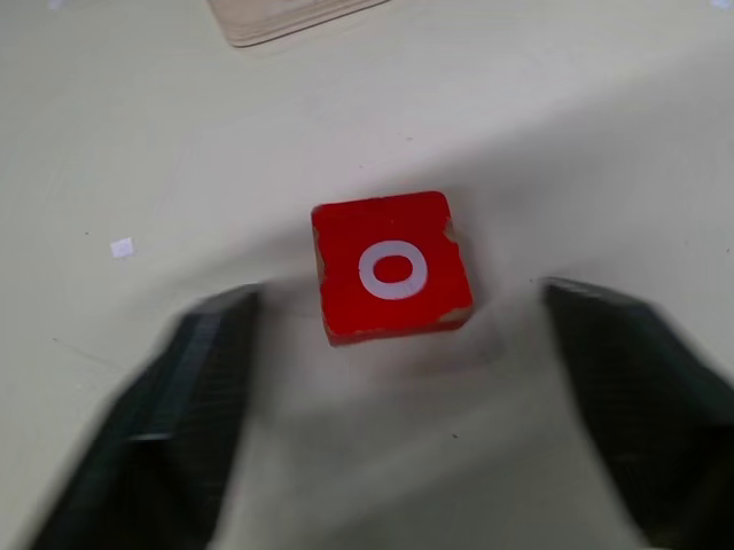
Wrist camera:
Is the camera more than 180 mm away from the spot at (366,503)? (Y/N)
N
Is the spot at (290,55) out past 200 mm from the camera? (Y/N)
N
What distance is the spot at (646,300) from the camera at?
Approximately 103 mm
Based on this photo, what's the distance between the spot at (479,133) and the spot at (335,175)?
Approximately 41 mm
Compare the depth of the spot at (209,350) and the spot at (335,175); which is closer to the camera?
The spot at (209,350)
